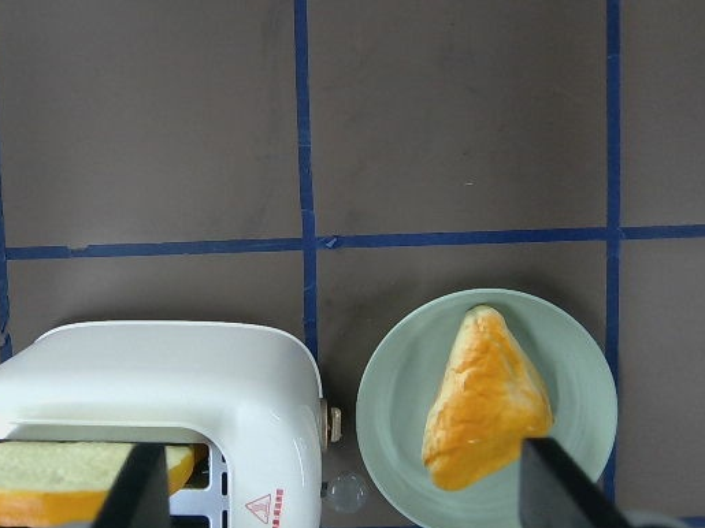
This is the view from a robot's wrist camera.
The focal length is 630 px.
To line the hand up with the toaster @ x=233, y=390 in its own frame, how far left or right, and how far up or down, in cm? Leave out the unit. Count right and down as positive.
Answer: (-4.7, 5.0)
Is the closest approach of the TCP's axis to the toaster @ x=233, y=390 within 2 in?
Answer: no
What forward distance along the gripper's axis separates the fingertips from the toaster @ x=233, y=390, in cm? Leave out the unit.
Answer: 19.3
